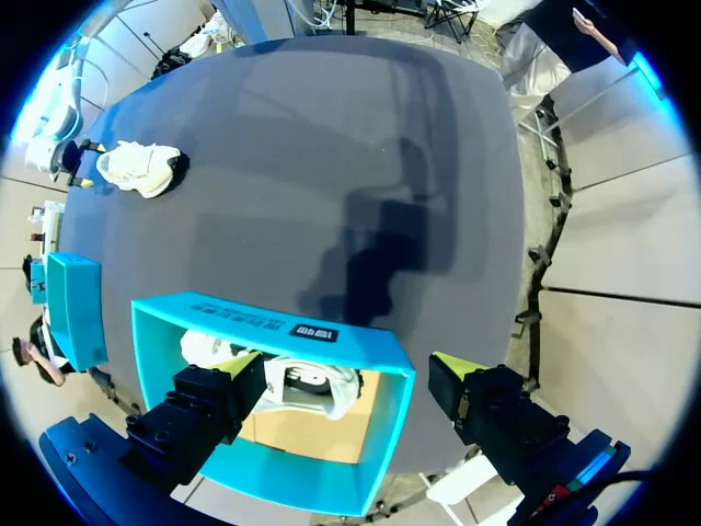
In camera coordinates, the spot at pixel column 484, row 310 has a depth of 340 millimeters.
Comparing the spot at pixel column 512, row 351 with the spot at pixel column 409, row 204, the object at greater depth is the spot at pixel column 512, row 351.
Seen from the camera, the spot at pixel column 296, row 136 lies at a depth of 349 millimeters.
